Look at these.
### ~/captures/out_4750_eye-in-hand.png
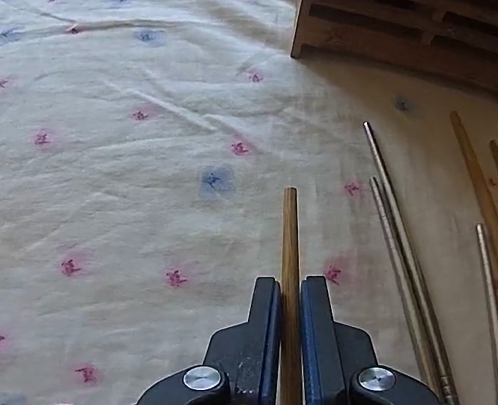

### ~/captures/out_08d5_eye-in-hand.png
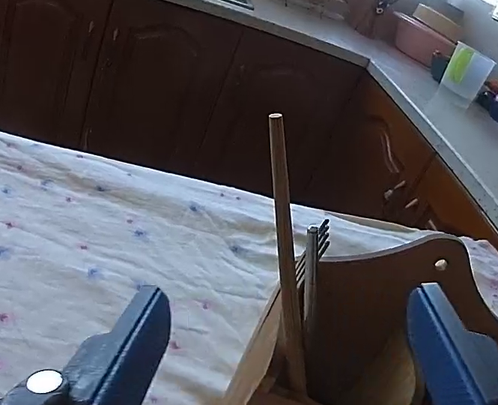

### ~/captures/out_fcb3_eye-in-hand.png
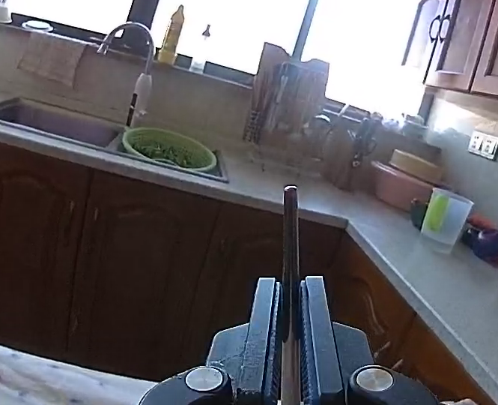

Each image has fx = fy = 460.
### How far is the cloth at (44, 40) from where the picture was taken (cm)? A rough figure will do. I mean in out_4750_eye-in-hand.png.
About 22 cm

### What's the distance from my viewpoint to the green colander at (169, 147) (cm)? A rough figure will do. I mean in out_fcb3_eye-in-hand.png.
About 142 cm

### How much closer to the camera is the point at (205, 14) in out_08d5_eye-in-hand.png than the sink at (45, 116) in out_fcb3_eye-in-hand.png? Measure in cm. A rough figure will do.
37 cm

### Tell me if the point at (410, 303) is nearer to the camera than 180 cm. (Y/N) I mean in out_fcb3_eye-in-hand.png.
Y

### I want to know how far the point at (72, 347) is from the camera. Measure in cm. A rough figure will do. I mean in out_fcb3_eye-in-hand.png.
About 132 cm

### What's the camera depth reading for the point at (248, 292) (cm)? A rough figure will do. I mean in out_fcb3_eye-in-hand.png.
About 133 cm

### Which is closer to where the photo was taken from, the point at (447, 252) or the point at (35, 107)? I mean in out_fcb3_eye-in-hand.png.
The point at (447, 252)

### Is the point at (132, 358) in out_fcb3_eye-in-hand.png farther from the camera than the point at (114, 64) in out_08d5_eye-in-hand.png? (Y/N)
Y

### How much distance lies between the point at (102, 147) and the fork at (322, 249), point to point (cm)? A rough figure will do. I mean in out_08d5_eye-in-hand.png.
About 121 cm

